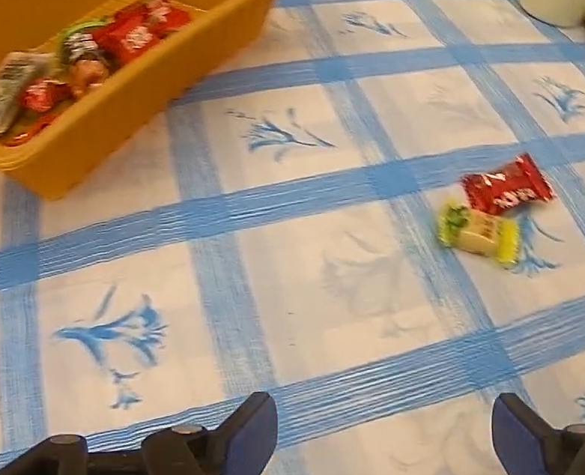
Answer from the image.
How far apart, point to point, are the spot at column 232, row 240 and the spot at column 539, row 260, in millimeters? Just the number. 170
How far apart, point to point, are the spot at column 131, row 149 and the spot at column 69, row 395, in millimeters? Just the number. 160
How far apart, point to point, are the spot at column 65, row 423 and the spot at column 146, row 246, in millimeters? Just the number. 103
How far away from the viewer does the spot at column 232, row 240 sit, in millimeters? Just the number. 296
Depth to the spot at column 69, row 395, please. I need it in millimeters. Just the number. 242
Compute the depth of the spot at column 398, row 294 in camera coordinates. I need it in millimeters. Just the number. 277
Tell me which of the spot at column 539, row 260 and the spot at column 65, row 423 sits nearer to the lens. spot at column 65, row 423
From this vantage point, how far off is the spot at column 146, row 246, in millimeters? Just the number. 294
